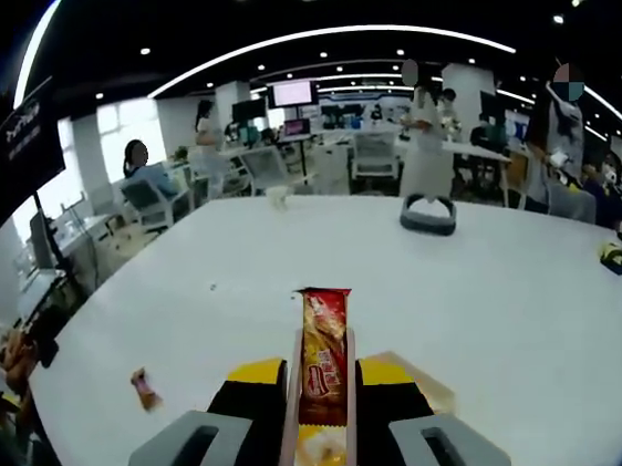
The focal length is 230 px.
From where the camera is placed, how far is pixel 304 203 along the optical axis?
912mm

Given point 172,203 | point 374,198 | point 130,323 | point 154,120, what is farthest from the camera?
point 154,120

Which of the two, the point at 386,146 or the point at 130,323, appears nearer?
the point at 130,323

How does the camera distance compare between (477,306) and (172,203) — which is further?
(172,203)

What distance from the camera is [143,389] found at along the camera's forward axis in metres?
0.245

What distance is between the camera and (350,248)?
0.588m

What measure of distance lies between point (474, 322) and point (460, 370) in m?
0.109

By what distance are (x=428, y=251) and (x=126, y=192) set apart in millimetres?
2211

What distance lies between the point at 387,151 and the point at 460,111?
9.933 ft

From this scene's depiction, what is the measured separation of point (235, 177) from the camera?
93.78 inches

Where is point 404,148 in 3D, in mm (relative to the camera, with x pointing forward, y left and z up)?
(2455, -1069, 996)

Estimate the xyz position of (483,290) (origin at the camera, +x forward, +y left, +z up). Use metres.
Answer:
(0.385, -0.361, -0.114)

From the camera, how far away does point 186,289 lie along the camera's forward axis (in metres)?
0.507

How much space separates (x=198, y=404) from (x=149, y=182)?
1872 millimetres

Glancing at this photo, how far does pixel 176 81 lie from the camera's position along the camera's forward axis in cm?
365.3

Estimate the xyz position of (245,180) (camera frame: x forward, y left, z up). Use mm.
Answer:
(2425, 708, 567)

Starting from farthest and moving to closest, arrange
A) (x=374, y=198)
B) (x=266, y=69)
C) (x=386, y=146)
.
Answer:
(x=266, y=69) > (x=386, y=146) > (x=374, y=198)

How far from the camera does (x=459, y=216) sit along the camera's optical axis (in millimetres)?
694

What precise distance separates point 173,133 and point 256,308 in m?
5.816

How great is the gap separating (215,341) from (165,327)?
0.140m

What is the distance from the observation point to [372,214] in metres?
0.765

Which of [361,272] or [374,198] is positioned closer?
[361,272]

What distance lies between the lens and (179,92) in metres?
4.467
